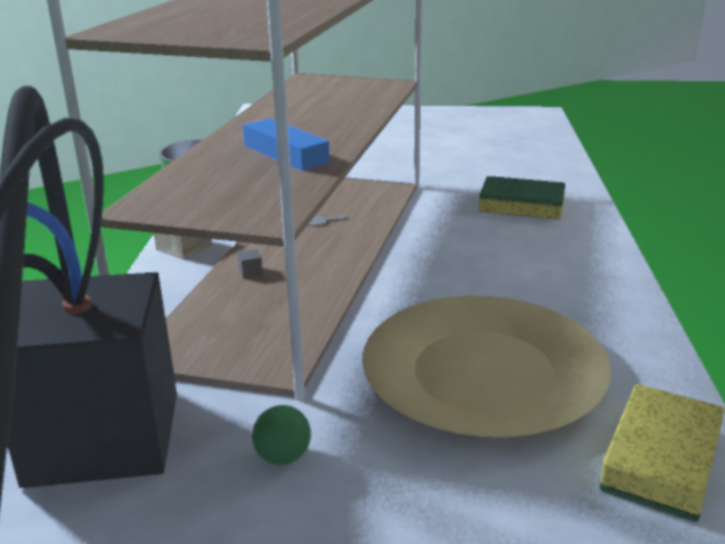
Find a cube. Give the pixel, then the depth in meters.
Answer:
(250, 263), 0.824 meters

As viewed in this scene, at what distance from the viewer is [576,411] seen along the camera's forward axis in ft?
2.001

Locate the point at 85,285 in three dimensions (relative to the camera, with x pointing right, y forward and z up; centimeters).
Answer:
(-18.2, 54.0, -0.9)

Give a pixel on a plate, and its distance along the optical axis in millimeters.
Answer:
(486, 366), 687 millimeters

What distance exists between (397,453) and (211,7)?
15.58 inches

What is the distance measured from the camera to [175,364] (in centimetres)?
69.7

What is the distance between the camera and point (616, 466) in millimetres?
542

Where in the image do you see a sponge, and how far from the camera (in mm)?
(522, 197), 963 mm

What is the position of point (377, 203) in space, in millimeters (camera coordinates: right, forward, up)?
(19, 996, 85)

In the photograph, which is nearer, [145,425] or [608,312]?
[145,425]

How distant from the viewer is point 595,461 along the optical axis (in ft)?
1.919

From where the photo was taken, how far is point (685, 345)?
28.14 inches

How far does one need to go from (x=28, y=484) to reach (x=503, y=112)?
1006mm

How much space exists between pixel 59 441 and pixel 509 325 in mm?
390

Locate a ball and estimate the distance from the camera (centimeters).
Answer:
(280,434), 56.8 centimeters

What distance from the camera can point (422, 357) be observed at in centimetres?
70.2

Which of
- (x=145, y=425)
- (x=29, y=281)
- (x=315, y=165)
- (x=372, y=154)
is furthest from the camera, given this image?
(x=372, y=154)

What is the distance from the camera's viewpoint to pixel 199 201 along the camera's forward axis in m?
0.660

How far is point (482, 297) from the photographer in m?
0.765

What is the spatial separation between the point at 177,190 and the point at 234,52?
0.177 metres

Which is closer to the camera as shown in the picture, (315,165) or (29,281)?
(29,281)
